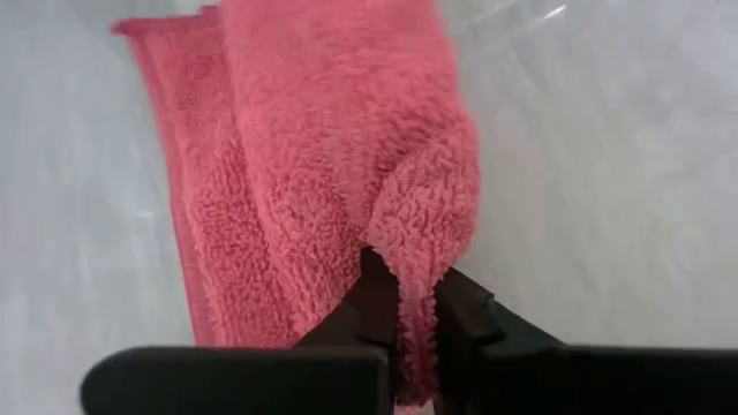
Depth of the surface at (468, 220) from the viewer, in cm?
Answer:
9.3
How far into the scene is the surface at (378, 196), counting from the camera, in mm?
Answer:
102
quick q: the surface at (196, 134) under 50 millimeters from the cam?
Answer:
Nope
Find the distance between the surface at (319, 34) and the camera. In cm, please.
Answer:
11.6
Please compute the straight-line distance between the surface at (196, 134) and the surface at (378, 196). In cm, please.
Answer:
7.3
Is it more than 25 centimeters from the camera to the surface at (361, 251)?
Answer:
Nope
